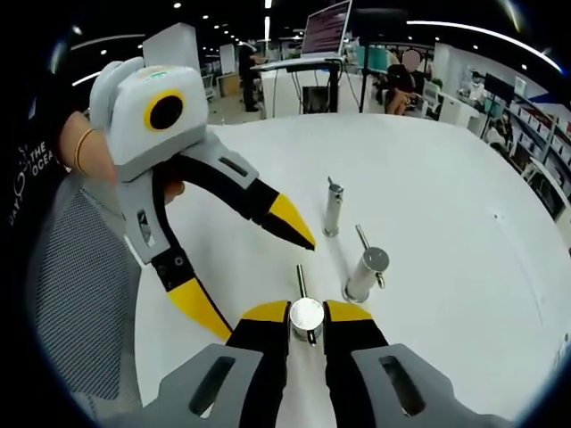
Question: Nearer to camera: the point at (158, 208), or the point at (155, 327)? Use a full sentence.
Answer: Between the point at (158, 208) and the point at (155, 327), the lens is nearest to the point at (158, 208).

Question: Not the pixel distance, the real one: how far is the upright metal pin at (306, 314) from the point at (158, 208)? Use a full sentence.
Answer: The point at (158, 208) lies at a distance from the upright metal pin at (306, 314) of about 11.1 cm.

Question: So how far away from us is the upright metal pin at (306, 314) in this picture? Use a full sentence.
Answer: The estimated depth of the upright metal pin at (306, 314) from the camera is 9.6 cm.

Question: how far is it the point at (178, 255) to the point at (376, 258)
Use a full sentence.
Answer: From the point at (178, 255) to the point at (376, 258) it is 12.2 cm.

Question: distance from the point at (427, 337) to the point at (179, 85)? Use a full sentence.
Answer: The distance separating the point at (427, 337) and the point at (179, 85) is roughly 26.8 cm.

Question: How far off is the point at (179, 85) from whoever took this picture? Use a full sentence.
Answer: The point at (179, 85) lies at roughly 6.8 cm from the camera.

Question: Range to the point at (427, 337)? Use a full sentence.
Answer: The camera sees the point at (427, 337) at a depth of 11.9 cm.

